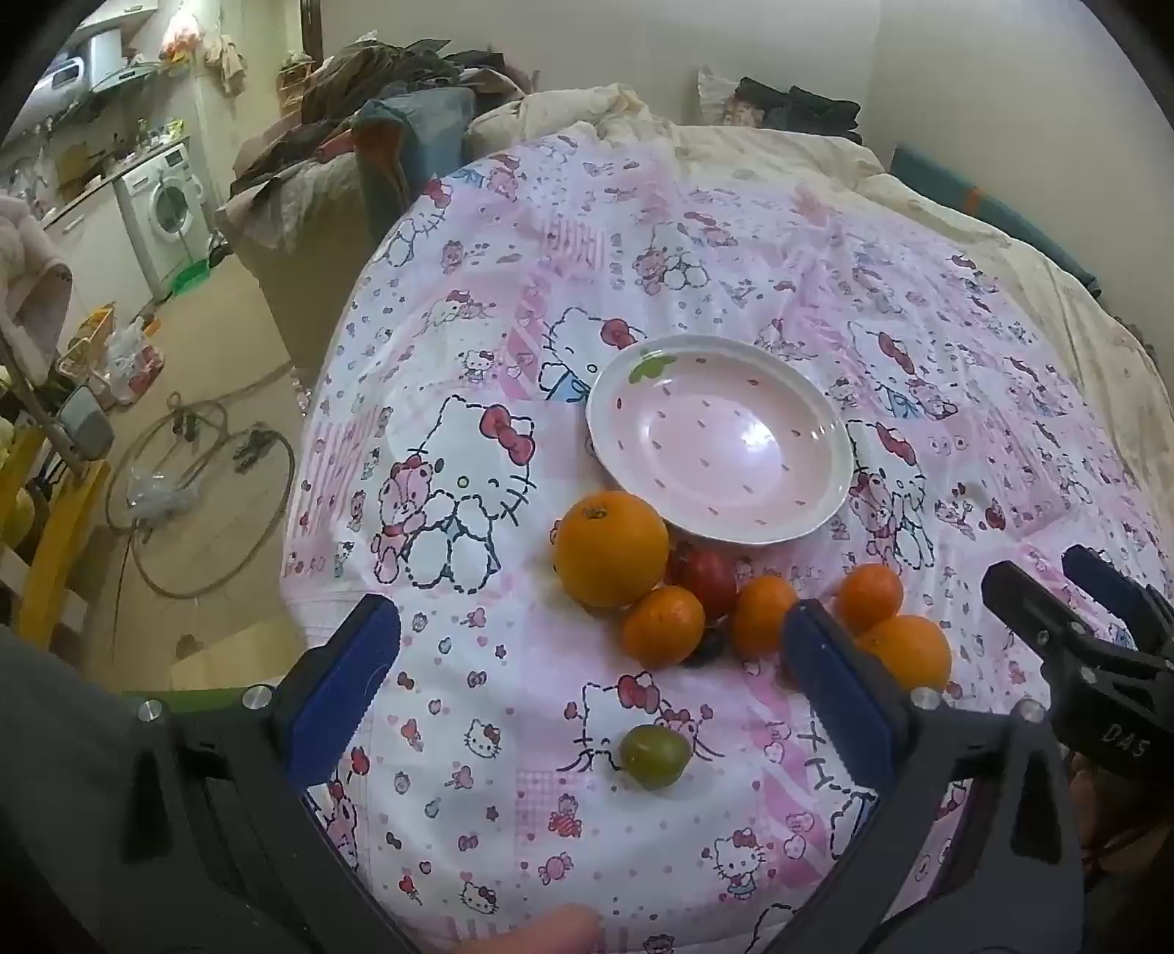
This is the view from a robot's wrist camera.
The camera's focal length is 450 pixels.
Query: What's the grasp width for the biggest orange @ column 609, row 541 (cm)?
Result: 5.9
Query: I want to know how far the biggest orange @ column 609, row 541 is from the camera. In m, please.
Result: 0.218
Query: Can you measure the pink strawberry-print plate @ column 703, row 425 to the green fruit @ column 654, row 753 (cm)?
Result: 23.9
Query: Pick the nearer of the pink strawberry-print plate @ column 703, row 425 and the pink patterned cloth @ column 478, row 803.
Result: pink patterned cloth
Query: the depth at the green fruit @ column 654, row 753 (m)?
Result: 0.170
